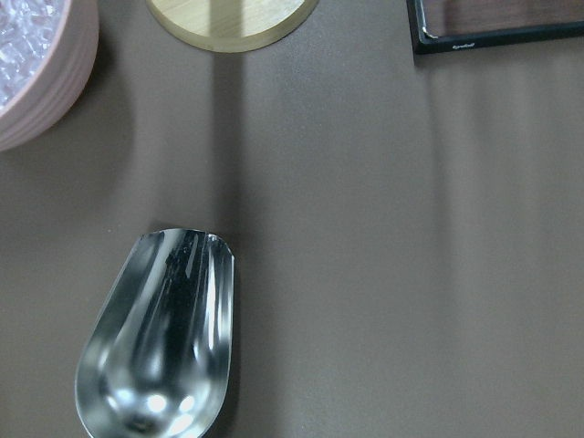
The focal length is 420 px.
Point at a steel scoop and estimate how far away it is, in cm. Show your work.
Pixel: (152, 370)
Edge pixels: (93, 331), (231, 336)
Size in the image = √((231 − 93)² + (336 − 331)²) = 138 px
Physical size ≈ 9.2 cm
Depth = focal length × physical size / size in the image = 420 × 9.2 / 138 = 28.0 cm
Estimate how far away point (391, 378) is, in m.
0.300
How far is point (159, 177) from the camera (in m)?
0.320
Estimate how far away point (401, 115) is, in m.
0.314
